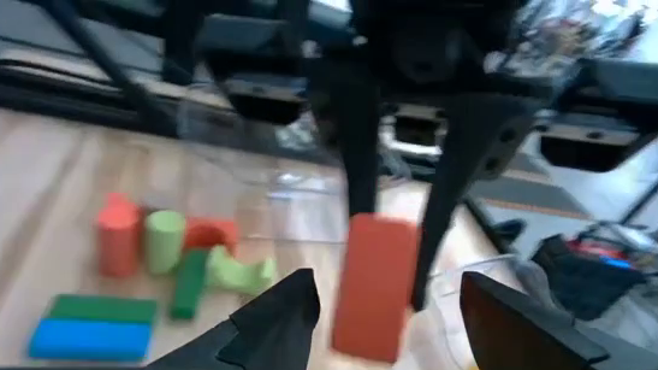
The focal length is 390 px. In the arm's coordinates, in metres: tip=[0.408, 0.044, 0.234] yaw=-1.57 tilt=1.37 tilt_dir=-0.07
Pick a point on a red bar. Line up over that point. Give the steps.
Red bar: at (373, 287)
Going straight down, the gripper lands at: (392, 288)
Gap right in the image ≈ -0.005 m
Gap up in the image ≈ 0.002 m
Image right, in the arm's axes = (cos(yaw), sin(yaw)) = (cos(-1.57), sin(-1.57)) = (0.001, -1.000)
Image up, in the arm's axes = (-sin(yaw), cos(yaw)) = (1.000, 0.001)
Move = gap right · image right + gap up · image up = -0.005 · (0.001, -1.000) + 0.002 · (1.000, 0.001) = (0.002, 0.005) m
Goal = tip + move = (0.408, 0.044) + (0.002, 0.005) = (0.410, 0.049) m
Distance to move = √(0.002² + 0.005²) = 0.005 m
Lined up already (within 0.02 m)? 0.005 < 0.02, so yes
